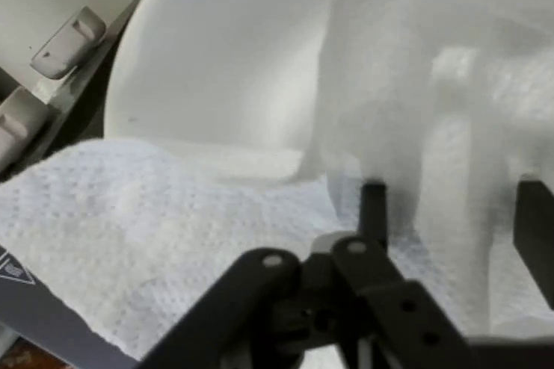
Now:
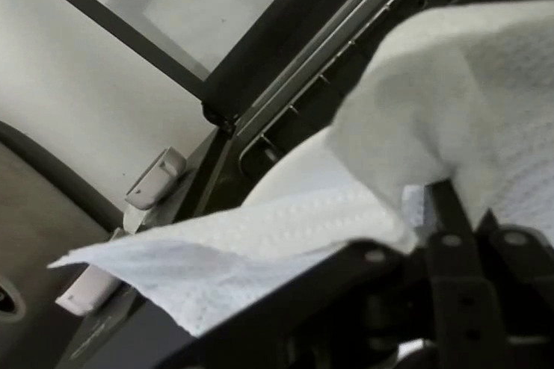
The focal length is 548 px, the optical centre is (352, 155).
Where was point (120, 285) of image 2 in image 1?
[21, 157]
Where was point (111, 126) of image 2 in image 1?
out of view
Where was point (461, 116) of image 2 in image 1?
out of view
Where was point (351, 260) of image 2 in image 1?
on the gripper
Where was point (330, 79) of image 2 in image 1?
out of view
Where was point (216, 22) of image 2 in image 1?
out of view
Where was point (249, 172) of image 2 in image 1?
hidden
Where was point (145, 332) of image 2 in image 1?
hidden
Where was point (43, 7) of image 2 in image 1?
out of view
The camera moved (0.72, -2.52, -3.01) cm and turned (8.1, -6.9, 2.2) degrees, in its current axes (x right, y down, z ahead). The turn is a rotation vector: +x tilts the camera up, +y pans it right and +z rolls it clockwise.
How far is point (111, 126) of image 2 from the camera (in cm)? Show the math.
Match in image 1: out of view, so can't triangulate
Depth ≈ 39.6 cm
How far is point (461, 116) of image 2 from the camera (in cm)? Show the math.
Match in image 1: out of view, so can't triangulate
Depth ≈ 16.2 cm
